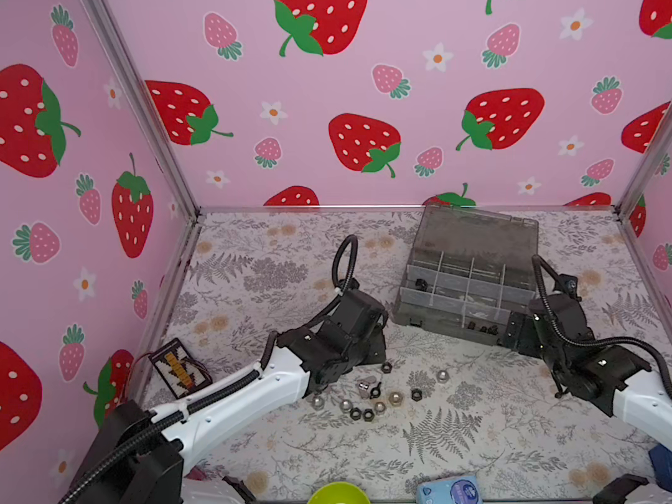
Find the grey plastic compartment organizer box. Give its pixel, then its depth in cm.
(474, 259), 114.9 cm
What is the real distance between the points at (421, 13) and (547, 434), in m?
0.843
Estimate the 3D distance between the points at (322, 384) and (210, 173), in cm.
79.2
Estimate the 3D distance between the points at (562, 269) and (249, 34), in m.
0.876
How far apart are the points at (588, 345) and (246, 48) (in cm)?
85.4
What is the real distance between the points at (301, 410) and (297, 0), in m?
0.790
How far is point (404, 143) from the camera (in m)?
1.117
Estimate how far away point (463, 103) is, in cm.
103.2
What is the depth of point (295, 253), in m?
1.142
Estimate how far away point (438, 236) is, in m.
1.175
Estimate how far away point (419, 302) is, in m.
1.022
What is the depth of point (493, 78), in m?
0.990
